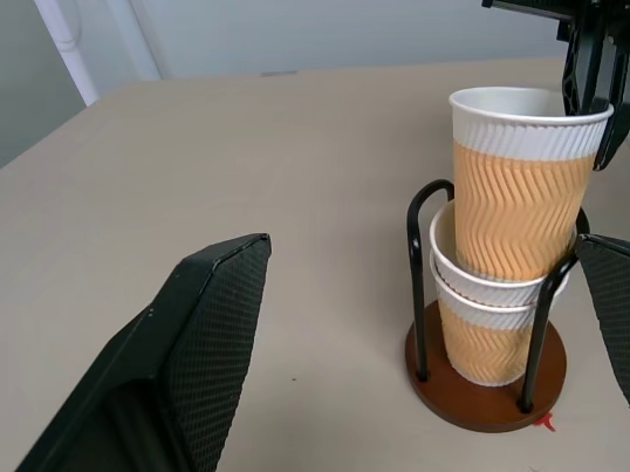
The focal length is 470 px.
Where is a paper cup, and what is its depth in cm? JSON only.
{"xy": [524, 156], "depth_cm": 18.6}
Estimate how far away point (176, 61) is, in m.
0.898
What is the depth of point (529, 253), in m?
0.214
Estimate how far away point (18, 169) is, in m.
0.623
